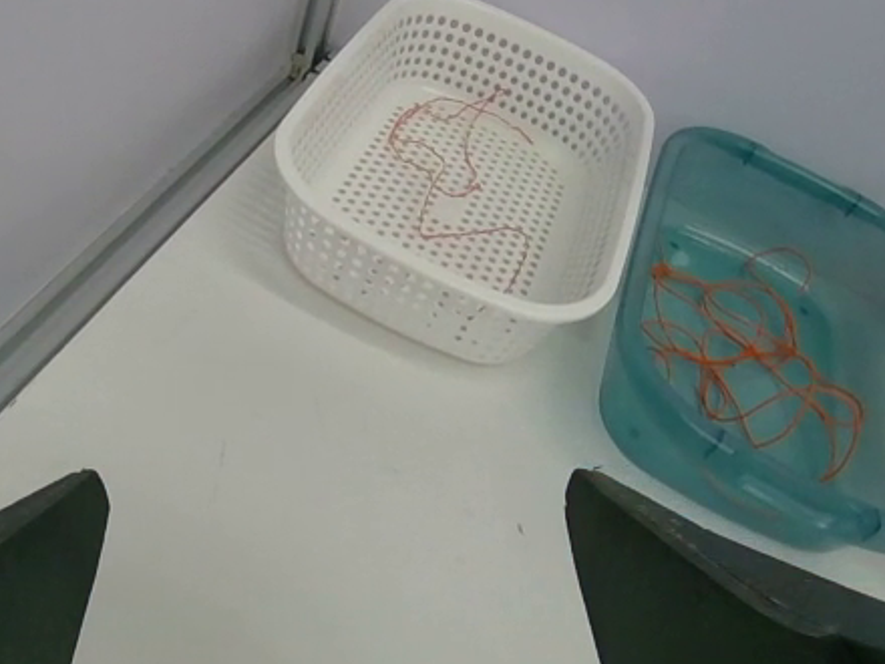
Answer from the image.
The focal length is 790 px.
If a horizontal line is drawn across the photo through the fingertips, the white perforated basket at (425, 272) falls above it.
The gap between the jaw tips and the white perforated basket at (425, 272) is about 32.4 cm.
